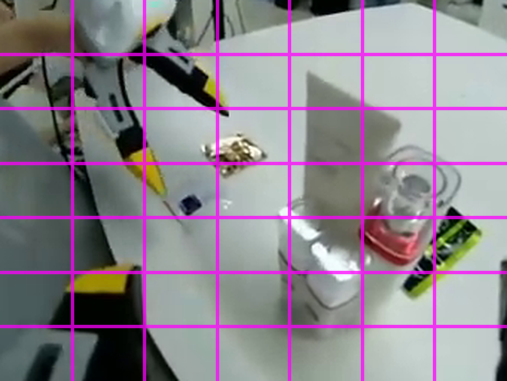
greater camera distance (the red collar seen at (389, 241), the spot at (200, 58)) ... spot at (200, 58)
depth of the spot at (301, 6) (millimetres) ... 2907
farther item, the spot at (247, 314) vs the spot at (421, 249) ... spot at (247, 314)
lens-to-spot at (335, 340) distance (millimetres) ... 236
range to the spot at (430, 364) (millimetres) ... 204
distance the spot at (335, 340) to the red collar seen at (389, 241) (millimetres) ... 131
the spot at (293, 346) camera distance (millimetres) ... 237
